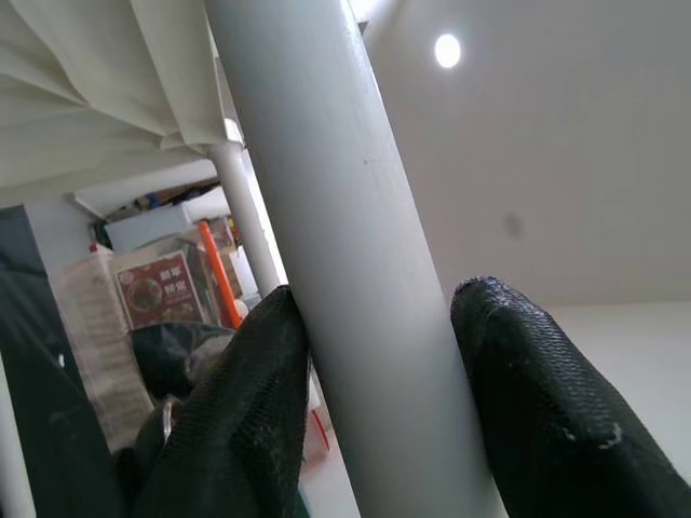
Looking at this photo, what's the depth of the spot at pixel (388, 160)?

3.2 in

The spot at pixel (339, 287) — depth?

3.0 in

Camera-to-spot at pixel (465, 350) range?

3.2 in

